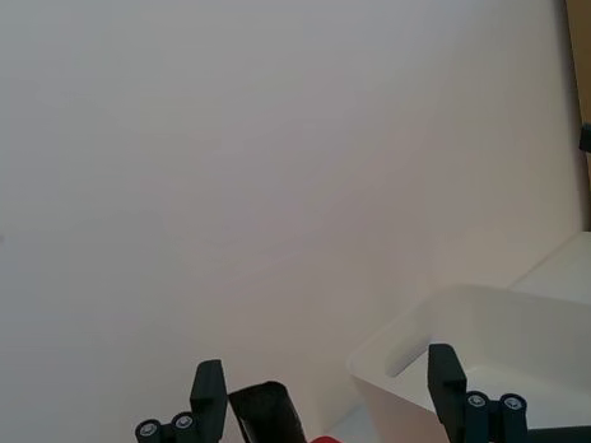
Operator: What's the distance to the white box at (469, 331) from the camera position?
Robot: 0.606 meters.
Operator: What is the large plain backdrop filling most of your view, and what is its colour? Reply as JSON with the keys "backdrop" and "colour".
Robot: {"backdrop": "wall", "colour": "off-white"}
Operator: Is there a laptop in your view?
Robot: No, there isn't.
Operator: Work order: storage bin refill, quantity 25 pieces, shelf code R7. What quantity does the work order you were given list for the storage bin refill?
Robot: The work order lists a quantity of 25 pieces.
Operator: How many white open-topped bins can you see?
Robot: Just one.
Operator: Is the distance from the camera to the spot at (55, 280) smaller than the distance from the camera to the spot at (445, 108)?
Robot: Yes.
